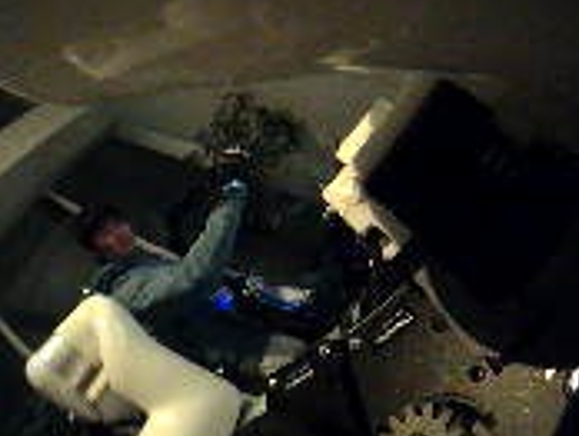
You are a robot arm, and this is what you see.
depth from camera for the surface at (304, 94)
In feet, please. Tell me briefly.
5.9 feet or so.
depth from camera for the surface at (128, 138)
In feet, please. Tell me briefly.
9.1 feet or so.
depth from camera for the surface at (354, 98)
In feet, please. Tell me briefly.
5.6 feet or so.
